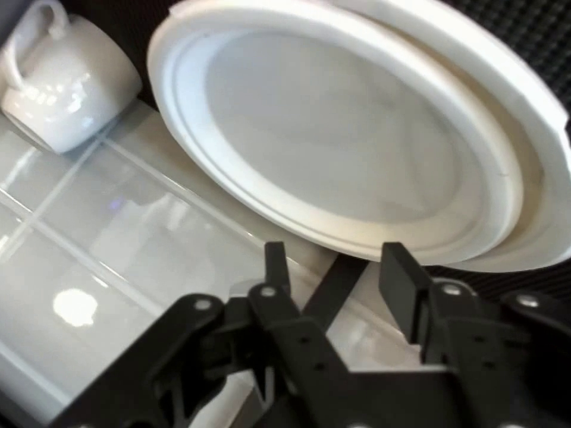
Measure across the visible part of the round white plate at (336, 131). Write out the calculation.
True span: about 20.9 cm
Edges: (152, 36), (516, 218)
Apparent span = sqrt((516 - 152)^2 + (218 - 36)^2) = 407 px
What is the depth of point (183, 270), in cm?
40.1
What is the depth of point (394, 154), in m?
0.243
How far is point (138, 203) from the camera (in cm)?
41.5
